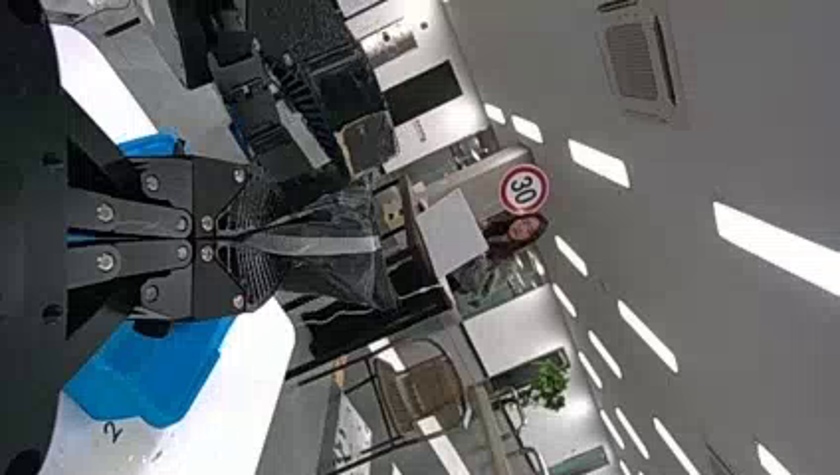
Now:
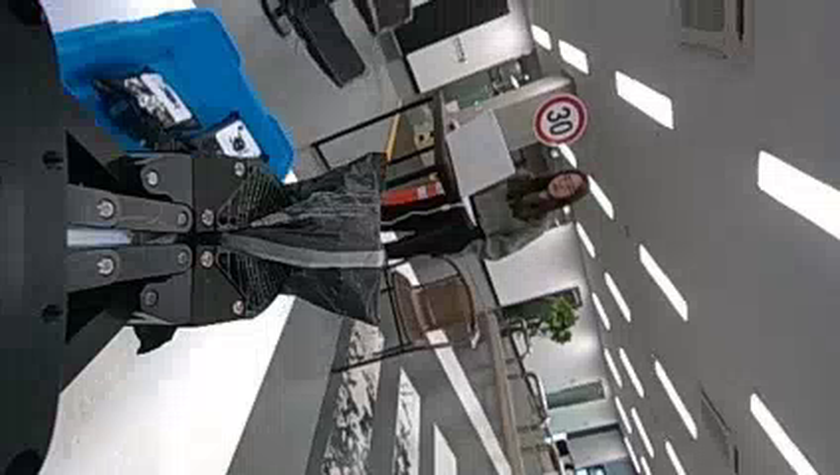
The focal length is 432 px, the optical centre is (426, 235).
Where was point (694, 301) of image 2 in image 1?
[681, 353]
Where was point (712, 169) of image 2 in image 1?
[673, 221]
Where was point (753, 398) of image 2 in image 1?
[761, 450]
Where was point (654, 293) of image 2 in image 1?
[640, 348]
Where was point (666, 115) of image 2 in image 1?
[622, 176]
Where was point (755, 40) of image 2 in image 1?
[688, 105]
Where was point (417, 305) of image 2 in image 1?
[403, 393]
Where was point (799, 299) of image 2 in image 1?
[781, 341]
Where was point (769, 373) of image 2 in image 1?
[770, 420]
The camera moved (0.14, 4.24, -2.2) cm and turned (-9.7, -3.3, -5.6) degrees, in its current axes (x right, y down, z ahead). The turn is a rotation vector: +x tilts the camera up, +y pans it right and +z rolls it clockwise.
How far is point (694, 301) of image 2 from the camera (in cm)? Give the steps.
Same point in image 1: (681, 353)
Lens distortion: small
With the camera's turn undone = (681, 353) rotated by (9.7, 3.3, 5.6) degrees = (696, 305)
Shift in y = 305 - 301 = 4 px, too small to triangulate
Depth ≈ 458.7 cm
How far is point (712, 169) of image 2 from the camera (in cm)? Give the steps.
Same point in image 1: (673, 221)
Lens distortion: small
With the camera's turn undone = (673, 221) rotated by (9.7, 3.3, 5.6) degrees = (715, 172)
Shift in x = 715 - 712 = 3 px, too small to triangulate
Depth ≈ 337.7 cm
